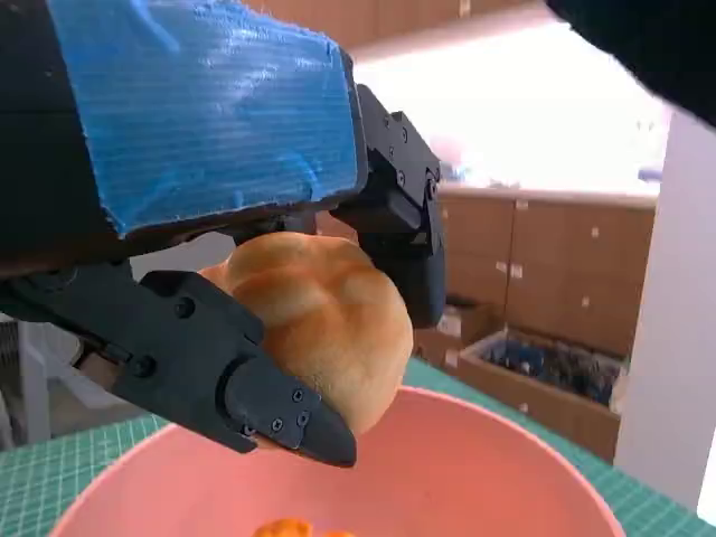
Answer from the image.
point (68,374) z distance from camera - 772 millimetres
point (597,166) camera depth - 1673 millimetres
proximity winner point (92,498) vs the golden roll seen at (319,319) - the golden roll seen at (319,319)
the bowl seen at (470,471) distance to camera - 229 millimetres
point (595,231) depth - 1565 millimetres
